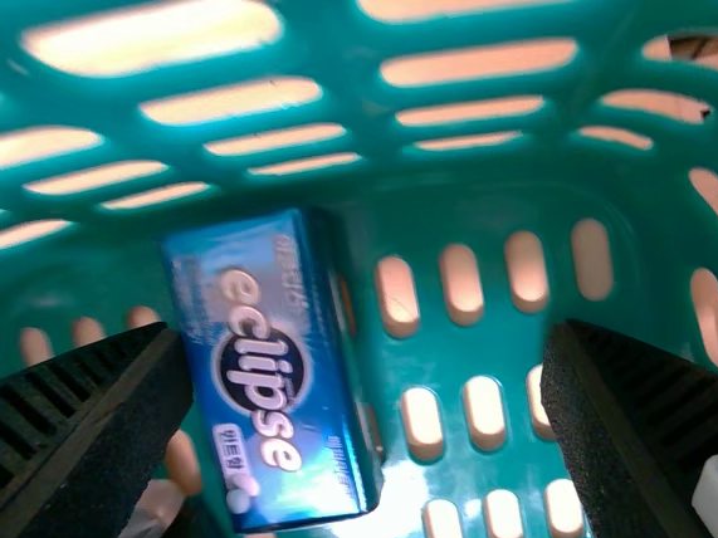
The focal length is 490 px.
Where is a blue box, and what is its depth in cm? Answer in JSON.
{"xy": [253, 282], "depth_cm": 11.6}
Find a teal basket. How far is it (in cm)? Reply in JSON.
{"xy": [516, 162], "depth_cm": 12.1}
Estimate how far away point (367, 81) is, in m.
0.068
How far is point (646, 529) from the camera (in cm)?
6.8
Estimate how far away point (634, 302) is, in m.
0.134
